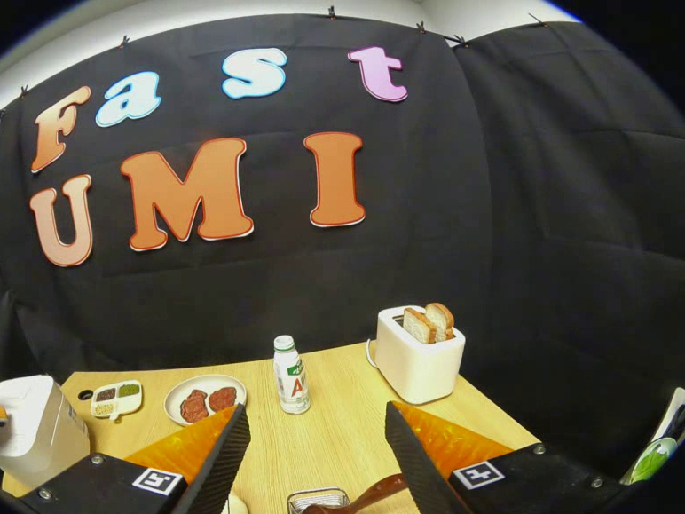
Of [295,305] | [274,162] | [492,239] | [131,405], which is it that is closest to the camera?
[131,405]

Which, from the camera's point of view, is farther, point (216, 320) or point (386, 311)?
point (216, 320)

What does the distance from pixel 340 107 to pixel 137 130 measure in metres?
0.61

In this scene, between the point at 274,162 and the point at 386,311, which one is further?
the point at 274,162

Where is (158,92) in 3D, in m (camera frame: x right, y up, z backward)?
(-0.530, 0.600, -0.585)

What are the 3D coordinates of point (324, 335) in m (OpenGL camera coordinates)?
(-0.055, -0.280, -0.863)

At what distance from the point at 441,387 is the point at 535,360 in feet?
1.62

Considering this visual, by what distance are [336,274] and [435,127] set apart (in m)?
0.65

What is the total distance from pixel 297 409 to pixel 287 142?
76.1cm

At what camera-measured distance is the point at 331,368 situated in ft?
2.25

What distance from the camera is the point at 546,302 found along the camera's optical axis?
69.4cm

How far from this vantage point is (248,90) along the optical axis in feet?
2.18

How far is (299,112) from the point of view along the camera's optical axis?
717mm

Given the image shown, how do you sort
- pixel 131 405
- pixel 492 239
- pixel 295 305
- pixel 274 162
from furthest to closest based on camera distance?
pixel 492 239
pixel 295 305
pixel 274 162
pixel 131 405

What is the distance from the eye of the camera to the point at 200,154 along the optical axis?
66.2 centimetres

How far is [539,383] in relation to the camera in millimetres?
672

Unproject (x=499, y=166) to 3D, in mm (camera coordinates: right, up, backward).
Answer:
(541, 359, -812)

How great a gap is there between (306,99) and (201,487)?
90.6 centimetres

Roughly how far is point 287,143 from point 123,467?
817mm

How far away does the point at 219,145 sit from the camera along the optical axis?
673 mm

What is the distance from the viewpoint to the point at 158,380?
60.4 cm

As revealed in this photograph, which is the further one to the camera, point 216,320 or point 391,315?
point 216,320

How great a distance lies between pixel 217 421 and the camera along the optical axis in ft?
0.34
